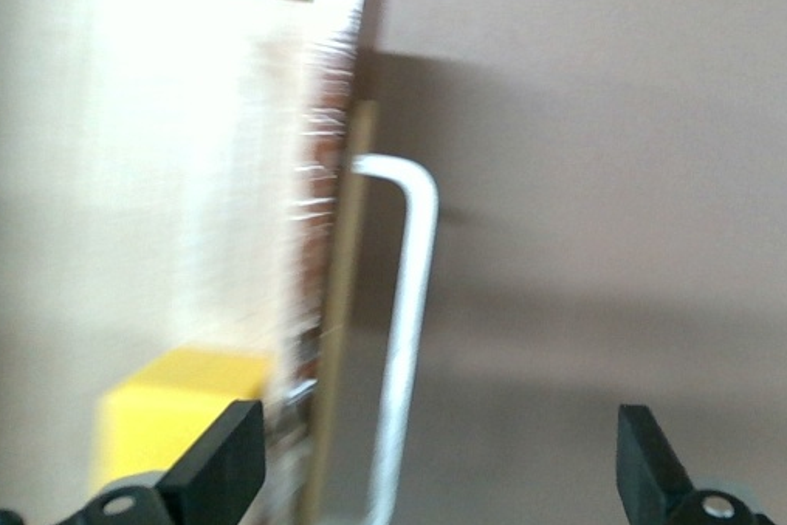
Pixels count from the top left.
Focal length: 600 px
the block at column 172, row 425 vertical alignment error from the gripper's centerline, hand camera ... down 3.0 cm
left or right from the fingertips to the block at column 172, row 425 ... left
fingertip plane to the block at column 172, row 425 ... 5.6 cm
